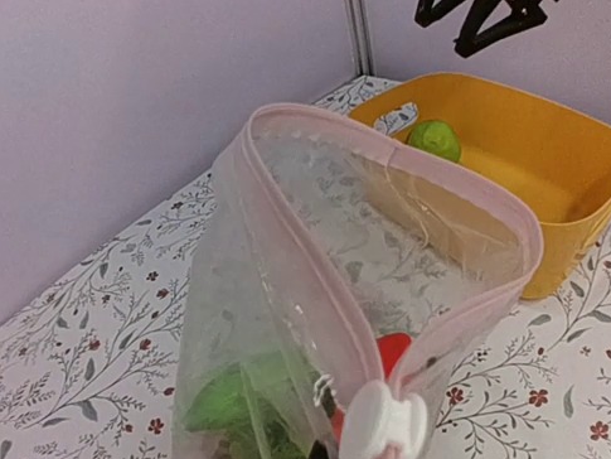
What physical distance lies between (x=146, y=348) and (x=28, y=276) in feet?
0.847

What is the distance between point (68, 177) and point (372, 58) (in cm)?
66.8

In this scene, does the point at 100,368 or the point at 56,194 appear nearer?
the point at 100,368

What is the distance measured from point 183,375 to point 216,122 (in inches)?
17.35

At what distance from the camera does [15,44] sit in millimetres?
428

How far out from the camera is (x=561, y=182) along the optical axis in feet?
1.533

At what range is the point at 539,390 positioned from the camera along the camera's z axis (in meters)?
0.312

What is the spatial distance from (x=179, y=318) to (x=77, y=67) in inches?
14.21

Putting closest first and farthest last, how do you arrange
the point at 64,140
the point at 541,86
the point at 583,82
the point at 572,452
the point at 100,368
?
the point at 572,452, the point at 100,368, the point at 64,140, the point at 583,82, the point at 541,86

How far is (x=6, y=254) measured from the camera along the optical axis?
50.6 cm

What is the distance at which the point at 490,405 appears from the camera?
1.034ft

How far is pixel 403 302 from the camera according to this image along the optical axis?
0.420 metres

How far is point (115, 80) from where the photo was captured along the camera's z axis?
21.51 inches

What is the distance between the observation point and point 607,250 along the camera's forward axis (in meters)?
0.400

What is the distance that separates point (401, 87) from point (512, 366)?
0.369 metres

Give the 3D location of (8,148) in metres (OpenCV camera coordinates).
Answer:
(-0.392, -0.106, 0.468)

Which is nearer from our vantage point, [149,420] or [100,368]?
[149,420]

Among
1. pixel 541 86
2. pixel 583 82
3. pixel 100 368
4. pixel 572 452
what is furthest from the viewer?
pixel 541 86

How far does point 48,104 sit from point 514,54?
0.748 meters

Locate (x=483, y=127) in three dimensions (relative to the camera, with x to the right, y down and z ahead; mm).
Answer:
(241, -140, 541)

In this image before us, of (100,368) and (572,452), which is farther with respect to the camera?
(100,368)

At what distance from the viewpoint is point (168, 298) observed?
19.40 inches

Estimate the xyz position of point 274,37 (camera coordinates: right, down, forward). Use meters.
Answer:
(-0.060, -0.344, 0.719)
